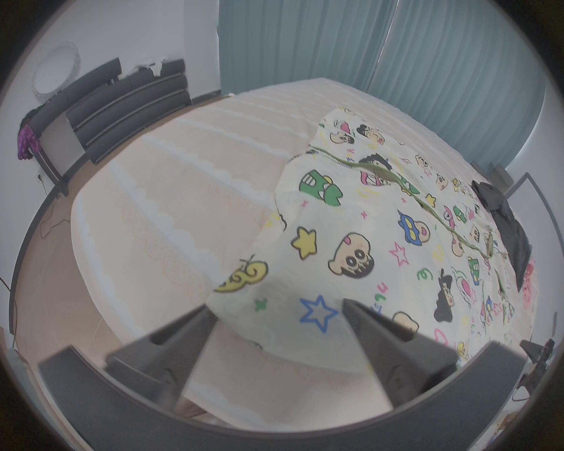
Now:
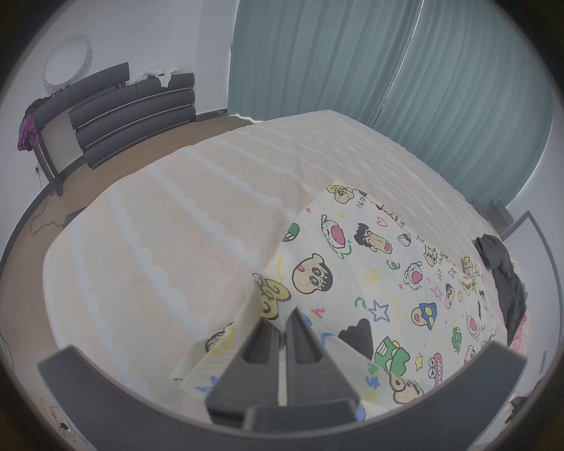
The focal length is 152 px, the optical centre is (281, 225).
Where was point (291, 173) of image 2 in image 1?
[296, 115]
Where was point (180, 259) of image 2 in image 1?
[222, 156]
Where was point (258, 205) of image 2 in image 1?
[275, 130]
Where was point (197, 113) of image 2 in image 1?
[191, 97]
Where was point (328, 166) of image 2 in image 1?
[325, 112]
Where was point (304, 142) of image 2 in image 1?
[302, 99]
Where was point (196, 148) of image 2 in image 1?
[213, 106]
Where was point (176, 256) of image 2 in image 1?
[218, 155]
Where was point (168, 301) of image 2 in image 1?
[215, 178]
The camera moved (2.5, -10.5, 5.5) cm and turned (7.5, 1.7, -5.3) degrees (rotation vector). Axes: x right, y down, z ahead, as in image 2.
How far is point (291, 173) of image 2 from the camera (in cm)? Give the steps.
Match in image 1: (296, 115)
Lens distortion: too large to triangulate
Depth ≈ 26.0 cm
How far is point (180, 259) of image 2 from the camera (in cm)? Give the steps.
Match in image 1: (222, 156)
Lens distortion: too large to triangulate
Depth ≈ 13.2 cm
